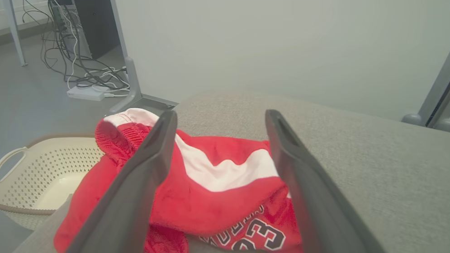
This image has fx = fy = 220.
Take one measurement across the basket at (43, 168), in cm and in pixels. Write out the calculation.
True size ≈ 24.9 cm
Edge pixels: (4, 211), (75, 134)
Size in pixels = √((75 - 4)² + (211 - 134)²) = 105 px
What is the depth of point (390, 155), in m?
0.258
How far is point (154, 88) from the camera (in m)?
0.931
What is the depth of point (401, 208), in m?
0.198
